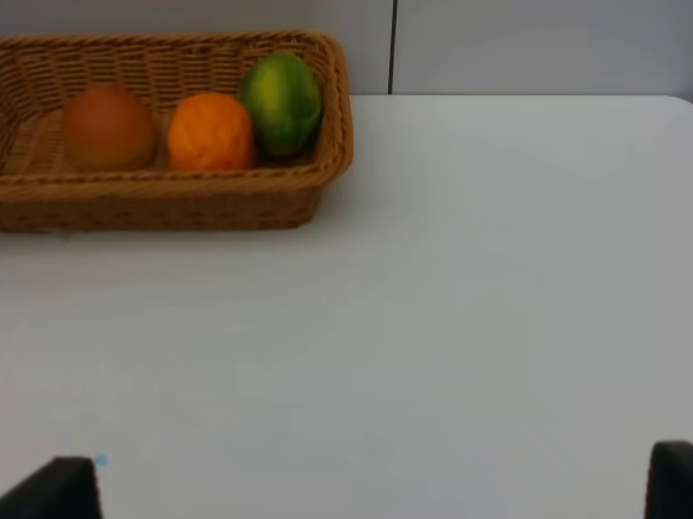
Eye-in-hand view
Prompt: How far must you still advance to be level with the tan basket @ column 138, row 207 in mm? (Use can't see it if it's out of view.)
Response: 391 millimetres

